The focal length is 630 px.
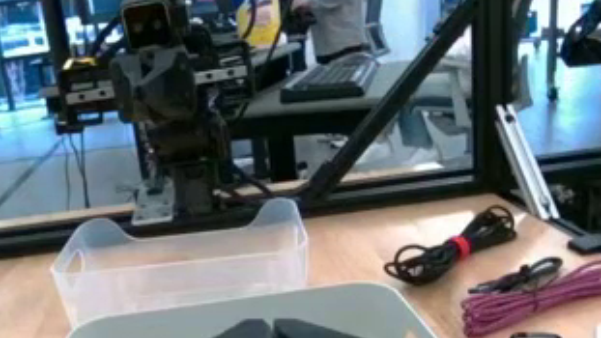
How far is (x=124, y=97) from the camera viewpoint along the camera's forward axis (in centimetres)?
54.9

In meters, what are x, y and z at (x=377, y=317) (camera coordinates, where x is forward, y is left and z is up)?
(0.383, -0.046, -0.090)

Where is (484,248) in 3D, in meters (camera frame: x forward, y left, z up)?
(0.619, -0.171, -0.077)

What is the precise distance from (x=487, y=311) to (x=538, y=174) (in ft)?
0.93

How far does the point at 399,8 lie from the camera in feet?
13.93

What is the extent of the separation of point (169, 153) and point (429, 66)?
30.8 cm

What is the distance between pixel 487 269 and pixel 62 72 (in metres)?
0.43

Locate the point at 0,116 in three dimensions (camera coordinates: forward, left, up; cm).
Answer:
(439.4, 220.5, 39.5)

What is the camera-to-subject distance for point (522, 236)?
64.5 cm

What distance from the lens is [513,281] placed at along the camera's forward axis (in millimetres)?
516

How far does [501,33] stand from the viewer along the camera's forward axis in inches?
29.34

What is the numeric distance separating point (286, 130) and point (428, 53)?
482 mm

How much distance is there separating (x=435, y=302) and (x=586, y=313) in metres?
0.11

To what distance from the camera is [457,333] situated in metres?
0.47

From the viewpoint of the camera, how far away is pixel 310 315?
1.256 feet

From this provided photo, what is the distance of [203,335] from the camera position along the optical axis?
1.253 ft

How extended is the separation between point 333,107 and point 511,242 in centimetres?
57.8

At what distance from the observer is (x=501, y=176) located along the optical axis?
771mm
